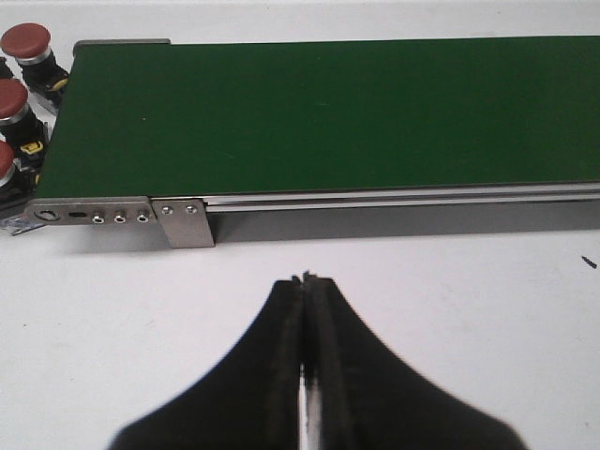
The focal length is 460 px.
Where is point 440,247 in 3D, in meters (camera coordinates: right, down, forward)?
(0.111, 0.035, 0.367)

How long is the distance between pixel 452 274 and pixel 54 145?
30.5cm

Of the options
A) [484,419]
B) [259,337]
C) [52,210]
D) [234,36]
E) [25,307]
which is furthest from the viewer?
[234,36]

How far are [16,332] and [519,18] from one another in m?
0.572

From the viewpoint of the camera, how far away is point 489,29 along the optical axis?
50.9cm

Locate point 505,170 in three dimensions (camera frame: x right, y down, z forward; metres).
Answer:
(0.142, -0.024, 0.320)

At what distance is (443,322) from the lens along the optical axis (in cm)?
33.6

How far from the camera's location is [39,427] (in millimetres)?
295

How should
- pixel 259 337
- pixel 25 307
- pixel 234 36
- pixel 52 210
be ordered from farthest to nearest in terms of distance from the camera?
pixel 234 36 > pixel 25 307 > pixel 52 210 > pixel 259 337

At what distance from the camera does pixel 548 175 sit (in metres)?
0.318

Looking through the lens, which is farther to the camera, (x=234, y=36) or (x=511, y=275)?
(x=234, y=36)

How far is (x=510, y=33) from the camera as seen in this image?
507 mm

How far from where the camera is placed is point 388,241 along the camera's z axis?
14.55 inches

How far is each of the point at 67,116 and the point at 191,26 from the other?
213mm

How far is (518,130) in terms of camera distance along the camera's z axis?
1.113ft

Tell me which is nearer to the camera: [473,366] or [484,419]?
[484,419]

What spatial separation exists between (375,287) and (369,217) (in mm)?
62

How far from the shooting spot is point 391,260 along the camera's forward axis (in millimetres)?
361

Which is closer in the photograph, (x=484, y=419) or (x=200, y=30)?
(x=484, y=419)

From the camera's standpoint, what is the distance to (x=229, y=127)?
0.337 m

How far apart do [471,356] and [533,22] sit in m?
0.391

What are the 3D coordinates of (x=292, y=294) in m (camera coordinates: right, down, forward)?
(-0.002, 0.022, 0.111)

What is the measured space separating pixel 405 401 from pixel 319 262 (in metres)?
0.295
